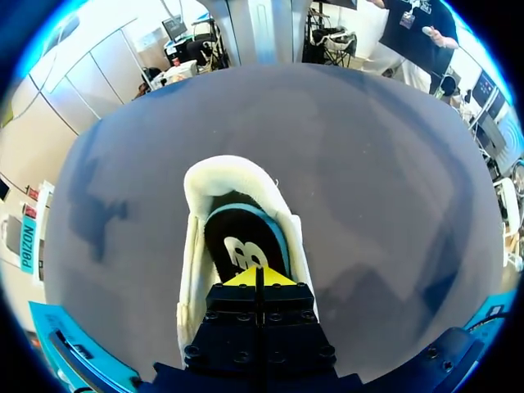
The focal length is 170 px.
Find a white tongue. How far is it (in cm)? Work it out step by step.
Location: (215, 176)
Edge pixels: (184, 188), (276, 186)
Span in pixels = sqrt((276 - 184)^2 + (188 - 186)^2) = 92 px
True span: about 4.4 cm
Distance = focal length * true span / span in pixels = 170 * 4.4 / 92 = 8.1 cm
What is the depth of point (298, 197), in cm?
19.3
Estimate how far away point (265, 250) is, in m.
0.10
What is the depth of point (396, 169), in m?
0.19
